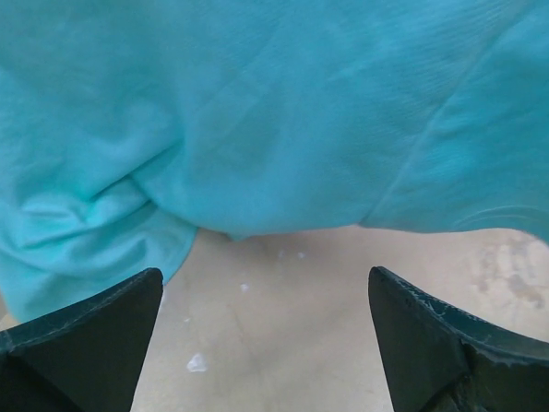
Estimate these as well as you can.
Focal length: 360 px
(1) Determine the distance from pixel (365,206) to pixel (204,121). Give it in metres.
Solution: 0.099 m
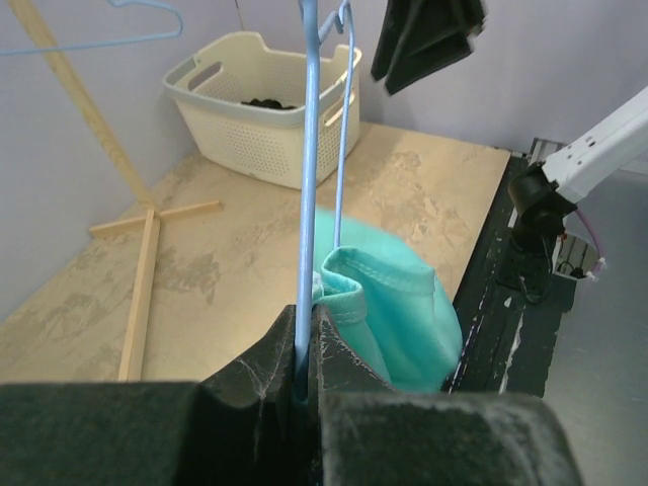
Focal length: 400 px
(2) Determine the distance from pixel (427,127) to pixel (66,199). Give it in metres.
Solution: 0.792 m
